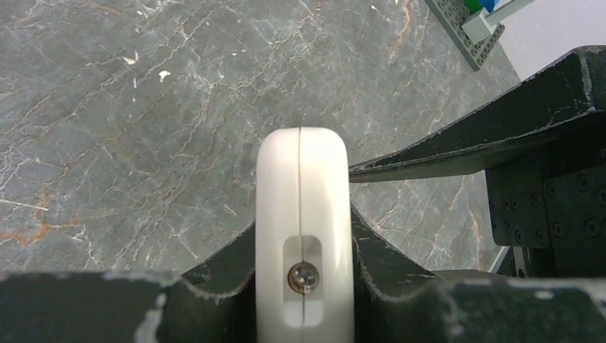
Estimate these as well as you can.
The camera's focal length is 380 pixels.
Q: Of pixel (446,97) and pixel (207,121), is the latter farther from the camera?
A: no
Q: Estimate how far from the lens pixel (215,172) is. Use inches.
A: 11.7 inches
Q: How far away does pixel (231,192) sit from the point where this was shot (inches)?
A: 11.8 inches
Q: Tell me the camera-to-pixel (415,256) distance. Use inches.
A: 15.2 inches
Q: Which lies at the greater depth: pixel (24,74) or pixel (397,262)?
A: pixel (24,74)
